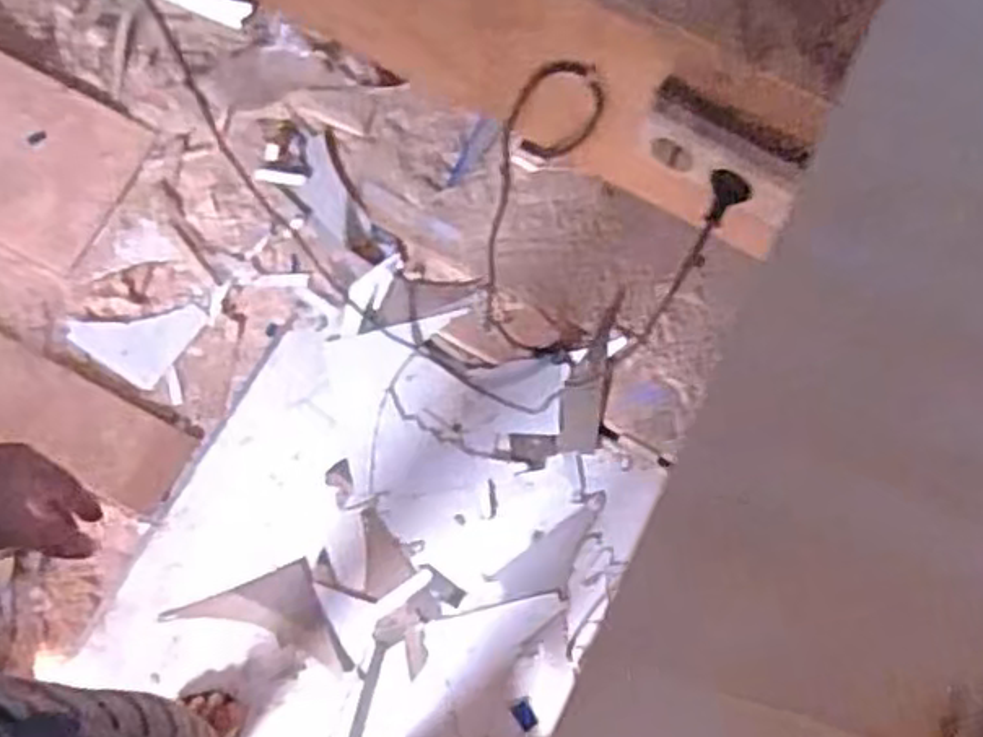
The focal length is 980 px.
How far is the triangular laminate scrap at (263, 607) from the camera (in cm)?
137.6
